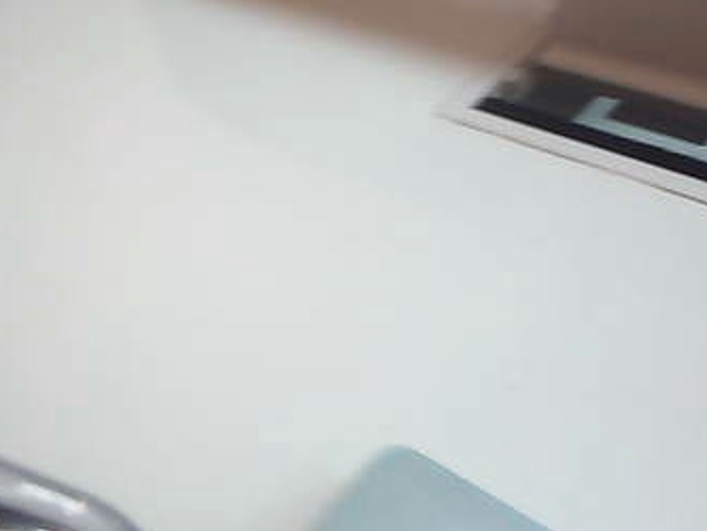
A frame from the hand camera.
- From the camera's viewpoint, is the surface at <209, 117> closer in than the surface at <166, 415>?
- no
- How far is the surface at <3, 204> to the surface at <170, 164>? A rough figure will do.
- roughly 8 centimetres
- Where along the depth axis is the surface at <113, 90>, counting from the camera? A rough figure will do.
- roughly 51 centimetres
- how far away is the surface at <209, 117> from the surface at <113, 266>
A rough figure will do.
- roughly 12 centimetres
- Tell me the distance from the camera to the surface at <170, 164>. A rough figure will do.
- roughly 46 centimetres
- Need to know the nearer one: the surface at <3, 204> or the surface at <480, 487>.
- the surface at <480, 487>
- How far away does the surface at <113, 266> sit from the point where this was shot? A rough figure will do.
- roughly 40 centimetres
